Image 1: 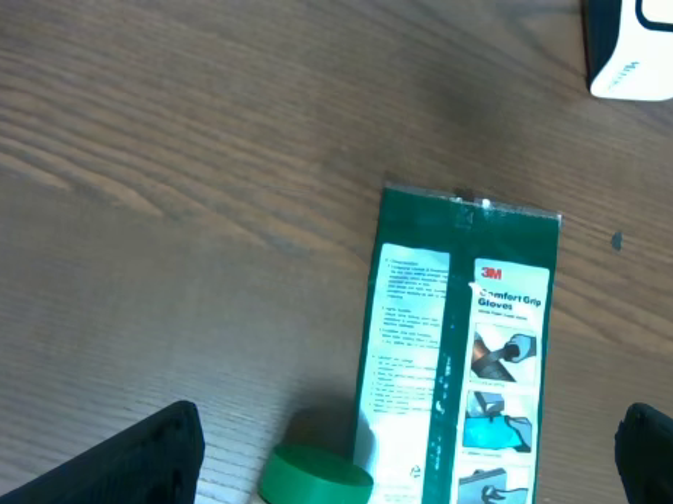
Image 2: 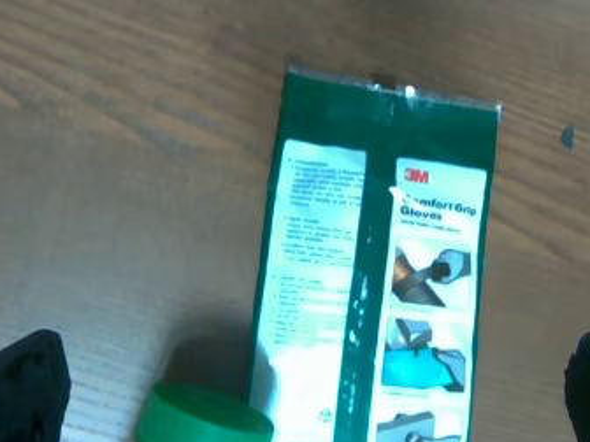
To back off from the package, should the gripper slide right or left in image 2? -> Left.
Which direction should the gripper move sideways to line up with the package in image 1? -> Right.
